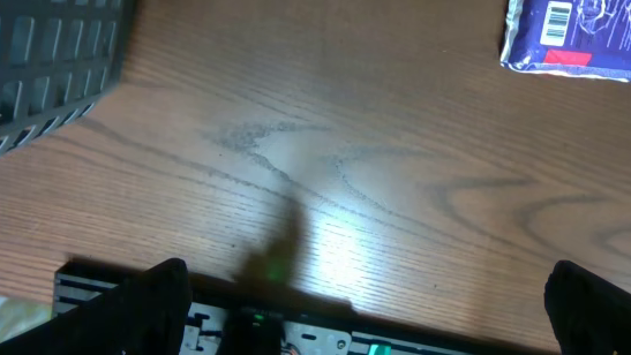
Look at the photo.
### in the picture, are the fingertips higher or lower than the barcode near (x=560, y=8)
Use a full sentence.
The fingertips are lower in the picture.

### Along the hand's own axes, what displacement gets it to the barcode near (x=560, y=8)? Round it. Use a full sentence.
The hand-frame displacement from the fingertips to the barcode near (x=560, y=8) is 15 centimeters to the right, 4 centimeters up and 24 centimeters forward.

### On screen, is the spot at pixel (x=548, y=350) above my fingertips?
No.

